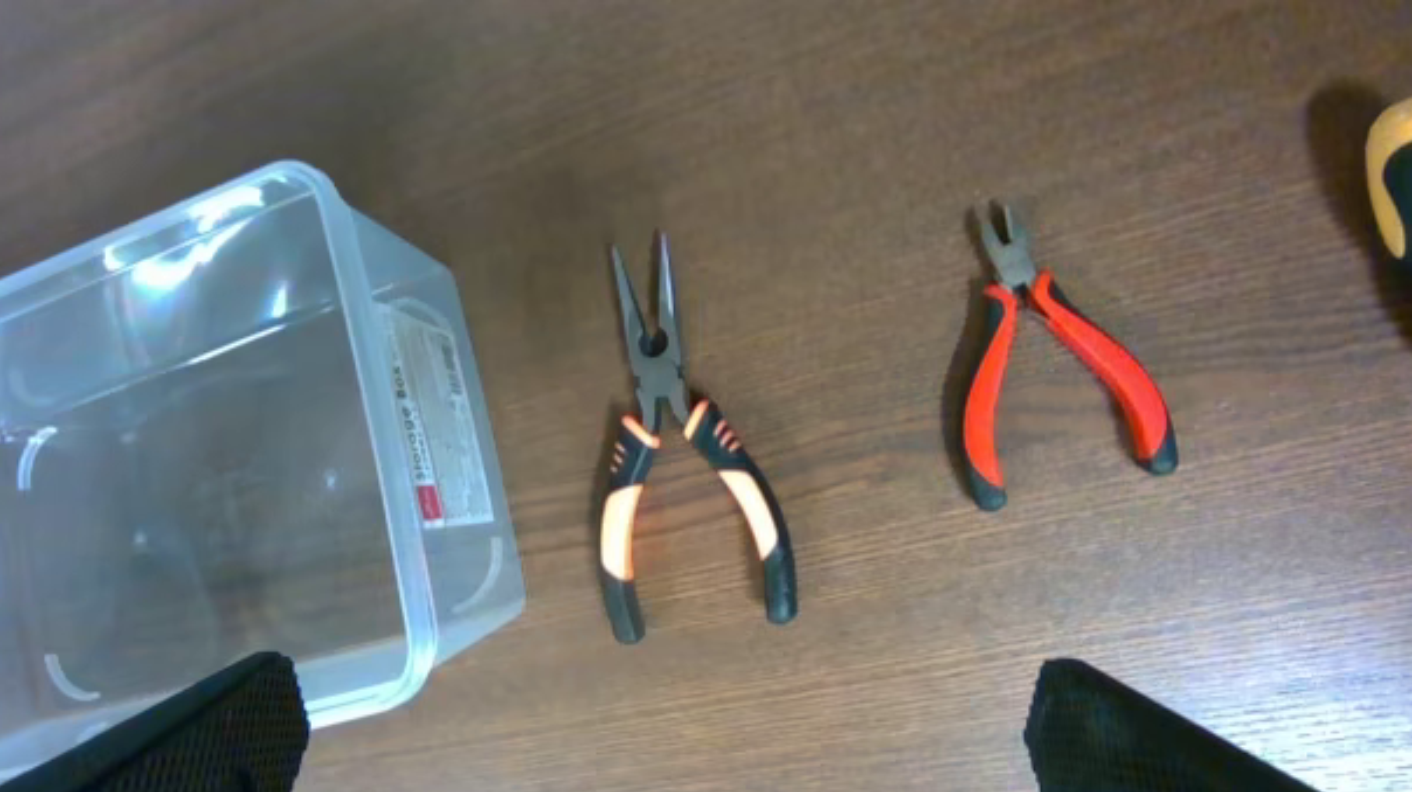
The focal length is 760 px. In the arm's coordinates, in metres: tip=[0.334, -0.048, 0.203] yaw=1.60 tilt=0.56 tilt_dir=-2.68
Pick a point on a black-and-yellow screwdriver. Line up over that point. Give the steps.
Black-and-yellow screwdriver: at (1396, 218)
Going straight down, the gripper lands at: (802, 548)
Offset right in the image ≈ 0.190 m
Offset up in the image ≈ 0.112 m
Image right, in the arm's axes = (cos(yaw), sin(yaw)) = (cos(1.60), sin(1.60)) = (-0.029, 1.000)
Image up, in the arm's axes = (-sin(yaw), cos(yaw)) = (-1.000, -0.029)
Move = offset right * image right + offset up * image up = 0.190 * (-0.029, 1.000) + 0.112 * (-1.000, -0.029) = (-0.118, 0.187) m
Target = tip + move = (0.334, -0.048) + (-0.118, 0.187) = (0.216, 0.139) m
Length of the move = sqrt((-0.118)^2 + 0.187^2) = 0.221 m
Lined up before the move (within 0.02 m)? 0.221 >= 0.02, so no
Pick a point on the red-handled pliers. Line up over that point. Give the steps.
Red-handled pliers: at (1095, 346)
Going straight down, the gripper lands at: (802, 548)
Offset right in the image ≈ 0.104 m
Offset up in the image ≈ 0.075 m
Image right, in the arm's axes = (cos(yaw), sin(yaw)) = (cos(1.60), sin(1.60)) = (-0.029, 1.000)
Image up, in the arm's axes = (-sin(yaw), cos(yaw)) = (-1.000, -0.029)
Move = offset right * image right + offset up * image up = 0.104 * (-0.029, 1.000) + 0.075 * (-1.000, -0.029) = (-0.078, 0.102) m
Target = tip + move = (0.334, -0.048) + (-0.078, 0.102) = (0.256, 0.054) m
Length of the move = sqrt((-0.078)^2 + 0.102^2) = 0.128 m
Lined up before the move (within 0.02 m)? 0.128 >= 0.02, so no
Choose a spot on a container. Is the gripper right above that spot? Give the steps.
Container: at (216, 491)
Going straight down, the gripper lands at: (802, 548)
Offset right in the image ≈ -0.289 m
Offset up in the image ≈ 0.017 m
Image right, in the arm's axes = (cos(yaw), sin(yaw)) = (cos(1.60), sin(1.60)) = (-0.029, 1.000)
Image up, in the arm's axes = (-sin(yaw), cos(yaw)) = (-1.000, -0.029)
Move = offset right * image right + offset up * image up = -0.289 * (-0.029, 1.000) + 0.017 * (-1.000, -0.029) = (-0.009, -0.289) m
Target = tip + move = (0.334, -0.048) + (-0.009, -0.289) = (0.325, -0.337) m
Length of the move = sqrt((-0.009)^2 + (-0.289)^2) = 0.289 m
Lined up (within 0.02 m)? 0.289 >= 0.02, so no
